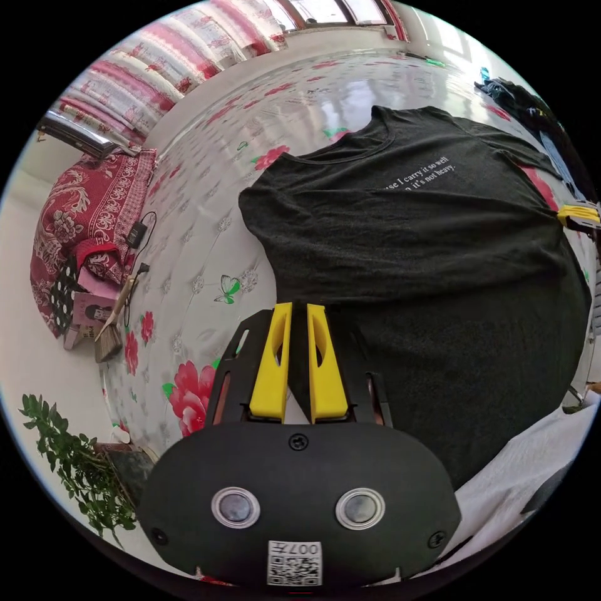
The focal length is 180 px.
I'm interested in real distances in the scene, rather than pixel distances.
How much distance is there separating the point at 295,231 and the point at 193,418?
0.348 m

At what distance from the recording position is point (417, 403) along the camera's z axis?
139 mm

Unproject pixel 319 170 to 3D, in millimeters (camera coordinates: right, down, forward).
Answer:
(28, -211, 227)

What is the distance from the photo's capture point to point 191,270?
0.290m

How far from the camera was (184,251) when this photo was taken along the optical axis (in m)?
0.312

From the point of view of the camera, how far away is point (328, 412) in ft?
0.198

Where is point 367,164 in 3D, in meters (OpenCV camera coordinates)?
(0.097, -0.207, 0.199)

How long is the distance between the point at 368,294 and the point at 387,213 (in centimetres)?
10.4

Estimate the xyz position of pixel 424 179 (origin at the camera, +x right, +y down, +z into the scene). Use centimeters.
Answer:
(16.9, -17.3, 17.0)

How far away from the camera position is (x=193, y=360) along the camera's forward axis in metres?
0.249

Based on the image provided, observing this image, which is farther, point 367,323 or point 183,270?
point 183,270

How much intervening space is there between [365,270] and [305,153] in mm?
265

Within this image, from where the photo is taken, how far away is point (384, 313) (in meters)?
0.165

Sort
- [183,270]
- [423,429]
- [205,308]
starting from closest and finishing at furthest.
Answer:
[423,429]
[205,308]
[183,270]

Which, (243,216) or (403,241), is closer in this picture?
(403,241)

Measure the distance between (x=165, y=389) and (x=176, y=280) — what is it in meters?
0.229

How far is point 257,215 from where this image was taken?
23.0cm

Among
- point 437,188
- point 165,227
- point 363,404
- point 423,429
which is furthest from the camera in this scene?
point 165,227

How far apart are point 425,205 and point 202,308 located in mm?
351

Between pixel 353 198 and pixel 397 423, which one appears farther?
pixel 353 198

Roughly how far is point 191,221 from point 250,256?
232 mm

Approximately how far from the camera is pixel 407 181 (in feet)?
0.587

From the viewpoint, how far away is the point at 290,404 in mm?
185
